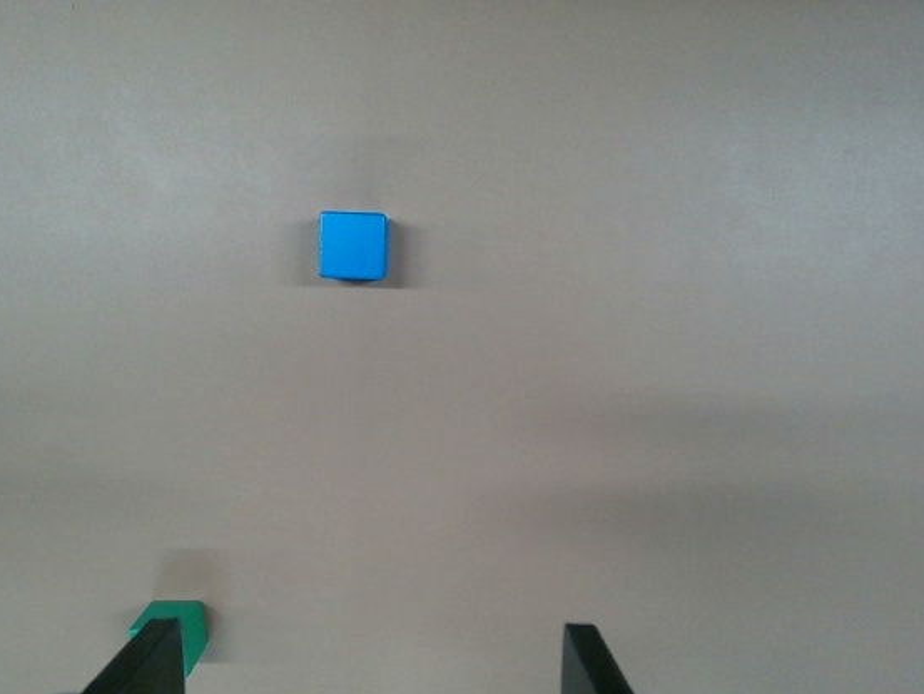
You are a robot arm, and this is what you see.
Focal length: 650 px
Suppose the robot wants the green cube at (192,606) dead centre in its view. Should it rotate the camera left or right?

left

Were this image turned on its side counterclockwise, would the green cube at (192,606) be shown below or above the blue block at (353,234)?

below

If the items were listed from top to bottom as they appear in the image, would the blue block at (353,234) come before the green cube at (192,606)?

yes

